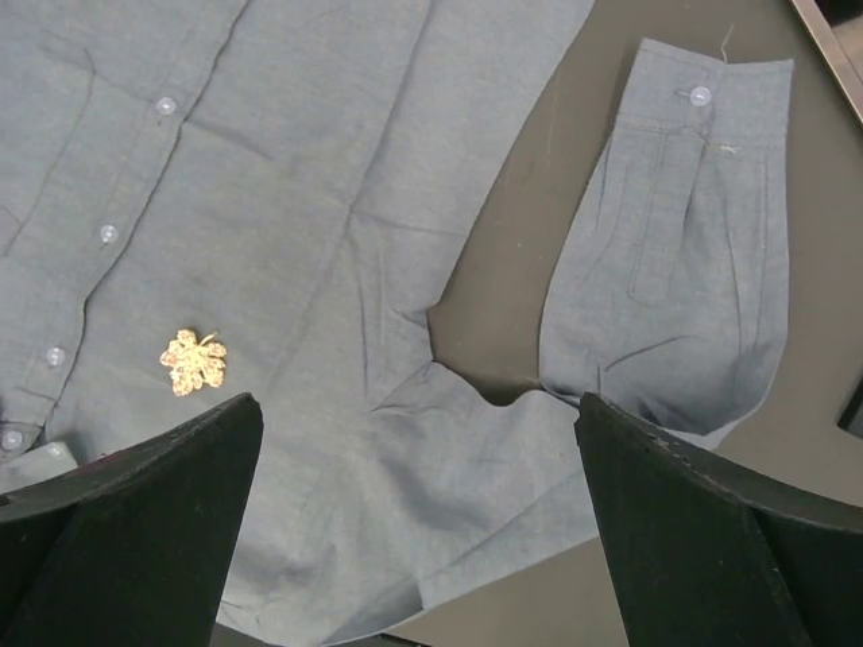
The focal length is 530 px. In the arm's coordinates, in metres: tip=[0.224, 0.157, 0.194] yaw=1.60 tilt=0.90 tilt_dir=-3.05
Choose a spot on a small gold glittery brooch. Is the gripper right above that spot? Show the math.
Small gold glittery brooch: pixel (196, 363)
Spot straight below the gripper: (440, 368)
Gap right in the picture ≈ -0.155 m
Gap up in the picture ≈ 0.002 m
Picture right, in the arm's axes = (cos(yaw), sin(yaw)) = (cos(1.60), sin(1.60)) = (-0.029, 1.000)
Picture up, in the arm's axes = (-sin(yaw), cos(yaw)) = (-1.000, -0.029)
Move = gap right * picture right + gap up * picture up = -0.155 * (-0.029, 1.000) + 0.002 * (-1.000, -0.029) = (0.002, -0.155) m
New position = tip + move = (0.224, 0.157) + (0.002, -0.155) = (0.226, 0.002) m
Length of the move = sqrt(0.002^2 + (-0.155)^2) = 0.155 m
Lined up (within 0.02 m)? 0.155 >= 0.02, so no
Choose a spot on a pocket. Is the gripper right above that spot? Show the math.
Pocket: pixel (46, 73)
Spot straight below the gripper: (440, 368)
Gap right in the picture ≈ -0.255 m
Gap up in the picture ≈ 0.186 m
Picture right, in the arm's axes = (cos(yaw), sin(yaw)) = (cos(1.60), sin(1.60)) = (-0.029, 1.000)
Picture up, in the arm's axes = (-sin(yaw), cos(yaw)) = (-1.000, -0.029)
Move = gap right * picture right + gap up * picture up = -0.255 * (-0.029, 1.000) + 0.186 * (-1.000, -0.029) = (-0.179, -0.260) m
New position = tip + move = (0.224, 0.157) + (-0.179, -0.260) = (0.045, -0.103) m
Length of the move = sqrt((-0.179)^2 + (-0.260)^2) = 0.316 m
Lined up (within 0.02 m)? 0.316 >= 0.02, so no
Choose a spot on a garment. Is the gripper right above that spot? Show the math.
Garment: pixel (259, 171)
Spot straight below the gripper: (440, 368)
Gap right in the picture ≈ -0.115 m
Gap up in the picture ≈ 0.121 m
Picture right, in the arm's axes = (cos(yaw), sin(yaw)) = (cos(1.60), sin(1.60)) = (-0.029, 1.000)
Picture up, in the arm's axes = (-sin(yaw), cos(yaw)) = (-1.000, -0.029)
Move = gap right * picture right + gap up * picture up = -0.115 * (-0.029, 1.000) + 0.121 * (-1.000, -0.029) = (-0.118, -0.119) m
New position = tip + move = (0.224, 0.157) + (-0.118, -0.119) = (0.106, 0.038) m
Length of the move = sqrt((-0.118)^2 + (-0.119)^2) = 0.168 m
Lined up (within 0.02 m)? 0.168 >= 0.02, so no
